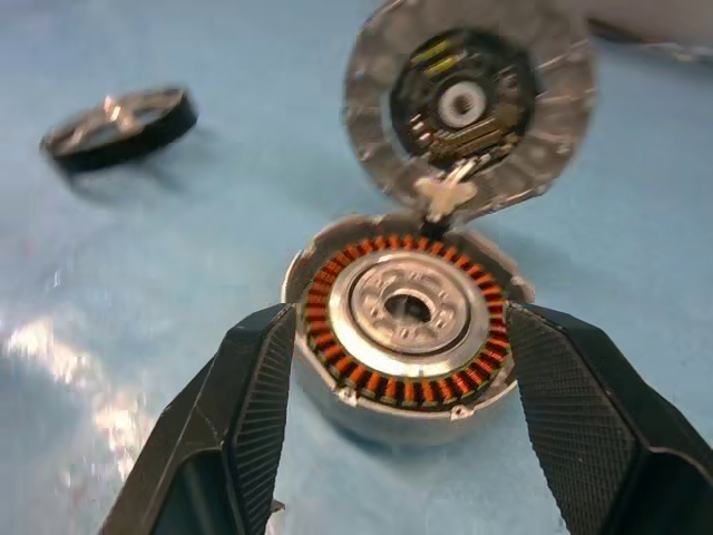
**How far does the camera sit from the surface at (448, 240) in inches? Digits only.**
7

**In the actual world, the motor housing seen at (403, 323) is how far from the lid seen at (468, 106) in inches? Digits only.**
3

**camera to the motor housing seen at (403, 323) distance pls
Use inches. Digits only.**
6

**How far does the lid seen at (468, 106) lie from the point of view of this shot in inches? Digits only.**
6

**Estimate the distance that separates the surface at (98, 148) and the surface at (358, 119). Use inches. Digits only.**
5

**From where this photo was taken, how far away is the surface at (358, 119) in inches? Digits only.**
7

